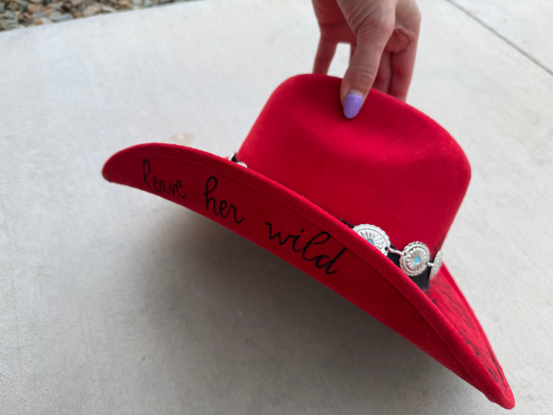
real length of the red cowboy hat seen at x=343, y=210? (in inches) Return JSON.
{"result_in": 14.4}
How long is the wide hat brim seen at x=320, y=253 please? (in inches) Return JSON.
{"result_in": 13.1}
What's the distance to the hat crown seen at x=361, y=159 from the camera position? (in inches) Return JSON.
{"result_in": 19.3}
